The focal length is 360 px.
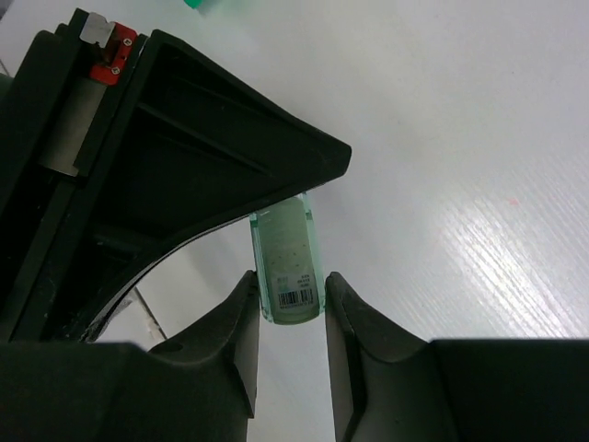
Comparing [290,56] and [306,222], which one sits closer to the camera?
[306,222]

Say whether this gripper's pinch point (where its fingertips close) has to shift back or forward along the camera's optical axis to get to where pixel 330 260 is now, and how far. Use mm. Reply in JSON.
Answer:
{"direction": "forward", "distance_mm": 154}

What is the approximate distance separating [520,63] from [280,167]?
21.8 cm

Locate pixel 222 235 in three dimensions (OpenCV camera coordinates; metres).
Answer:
(-0.071, 0.011, 0.335)

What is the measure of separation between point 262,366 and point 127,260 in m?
0.252

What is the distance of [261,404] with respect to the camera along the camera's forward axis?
1.090 feet

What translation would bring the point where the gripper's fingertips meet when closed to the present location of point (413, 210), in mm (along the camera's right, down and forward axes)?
(90, -33, 129)

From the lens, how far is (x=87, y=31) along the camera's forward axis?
97 millimetres

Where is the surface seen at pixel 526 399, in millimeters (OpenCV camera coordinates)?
(20, 15, 31)

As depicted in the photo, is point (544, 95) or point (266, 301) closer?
point (266, 301)

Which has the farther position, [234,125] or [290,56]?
[290,56]

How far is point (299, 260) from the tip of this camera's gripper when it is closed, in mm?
13

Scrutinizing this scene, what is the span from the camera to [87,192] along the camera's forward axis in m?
0.098

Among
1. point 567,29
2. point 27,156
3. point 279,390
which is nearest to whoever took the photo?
point 27,156

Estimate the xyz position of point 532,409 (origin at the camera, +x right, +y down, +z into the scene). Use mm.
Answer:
(20, 16, 30)

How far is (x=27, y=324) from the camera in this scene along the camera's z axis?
91 millimetres

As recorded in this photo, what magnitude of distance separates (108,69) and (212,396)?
9.3cm

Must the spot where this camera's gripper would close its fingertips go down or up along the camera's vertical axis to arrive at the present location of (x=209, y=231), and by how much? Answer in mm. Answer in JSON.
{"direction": "up", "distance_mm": 21}

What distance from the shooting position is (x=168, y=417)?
0.048 meters

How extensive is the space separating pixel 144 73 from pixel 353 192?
20.9 centimetres

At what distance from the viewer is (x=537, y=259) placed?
252 millimetres

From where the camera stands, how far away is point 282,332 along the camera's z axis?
321mm

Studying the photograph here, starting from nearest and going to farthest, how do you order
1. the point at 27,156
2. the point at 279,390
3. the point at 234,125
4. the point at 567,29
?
the point at 27,156
the point at 234,125
the point at 567,29
the point at 279,390

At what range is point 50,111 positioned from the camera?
0.304 feet

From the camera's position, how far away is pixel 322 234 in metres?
0.304

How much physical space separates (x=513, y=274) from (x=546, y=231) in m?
0.037

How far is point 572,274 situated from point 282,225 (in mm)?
225
